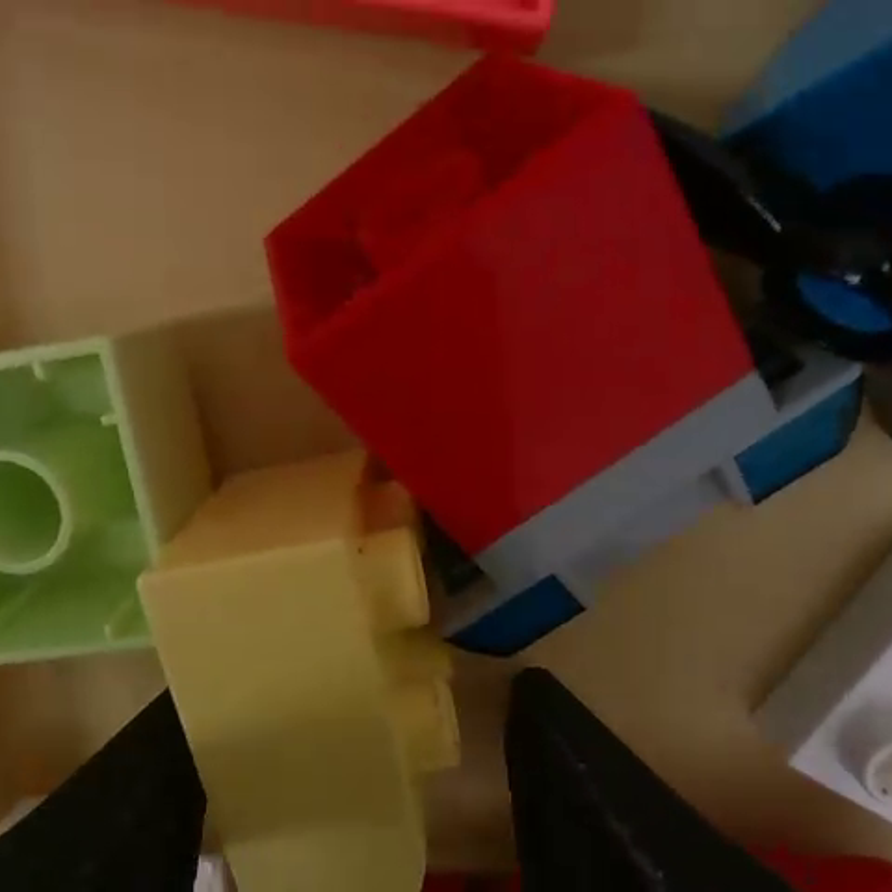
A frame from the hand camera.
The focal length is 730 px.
If the robot picked up the tilted red block at (547,314), it would carry it to the hollow green block at (10,513) by moving it to the left in the frame.
In image terms, the vertical direction the hollow green block at (10,513) must move to reach the tilted red block at (547,314) is up.
For it to be horizontally centred in the picture, the yellow block at (285,688) would have to travel to the right.
The way the yellow block at (285,688) must go, vertically in the frame, to land at the hollow green block at (10,513) is up.
